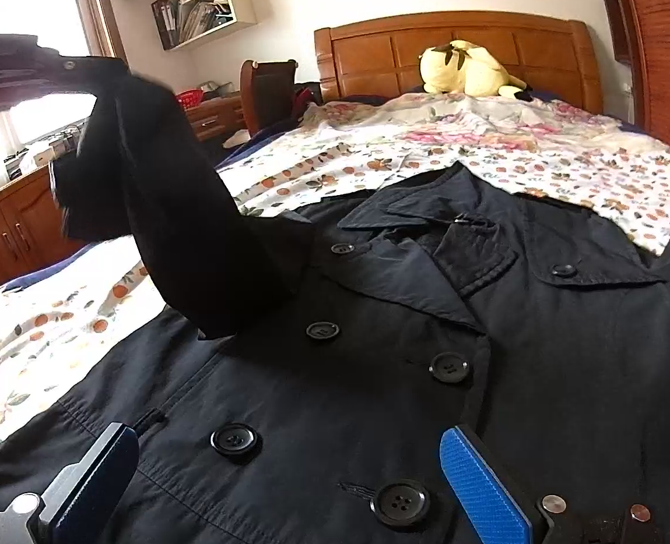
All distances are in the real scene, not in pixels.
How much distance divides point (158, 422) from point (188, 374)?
2.06 inches

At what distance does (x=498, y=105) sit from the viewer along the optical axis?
4.140 feet

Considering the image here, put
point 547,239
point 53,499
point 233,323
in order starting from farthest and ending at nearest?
point 547,239 > point 233,323 > point 53,499

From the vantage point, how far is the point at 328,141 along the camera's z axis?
1109 millimetres

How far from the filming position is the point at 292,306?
0.327 meters

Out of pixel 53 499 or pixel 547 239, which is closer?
pixel 53 499

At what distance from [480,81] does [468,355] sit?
152.9cm

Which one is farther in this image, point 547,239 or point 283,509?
point 547,239

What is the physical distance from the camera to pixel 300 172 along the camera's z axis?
800 mm

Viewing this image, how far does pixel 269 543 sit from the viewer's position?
0.140m

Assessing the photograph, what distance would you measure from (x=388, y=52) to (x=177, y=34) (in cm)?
135.9

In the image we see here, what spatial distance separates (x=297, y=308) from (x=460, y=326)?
5.47 inches

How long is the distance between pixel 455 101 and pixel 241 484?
1559 mm

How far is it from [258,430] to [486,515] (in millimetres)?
169

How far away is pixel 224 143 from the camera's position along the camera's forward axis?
1.763 m

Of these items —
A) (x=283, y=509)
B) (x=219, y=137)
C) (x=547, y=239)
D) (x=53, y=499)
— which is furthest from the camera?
(x=219, y=137)

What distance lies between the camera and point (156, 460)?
0.191 metres

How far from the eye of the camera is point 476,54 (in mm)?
1319

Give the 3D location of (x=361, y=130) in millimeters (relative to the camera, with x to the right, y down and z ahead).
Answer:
(100, -506, 1248)

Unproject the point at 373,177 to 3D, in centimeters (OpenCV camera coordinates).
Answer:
(7.6, -18.4, 70.0)

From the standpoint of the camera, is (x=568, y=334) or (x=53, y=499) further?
(x=568, y=334)

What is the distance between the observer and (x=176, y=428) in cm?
21.7

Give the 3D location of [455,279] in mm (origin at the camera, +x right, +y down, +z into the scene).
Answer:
(116, 5, 343)
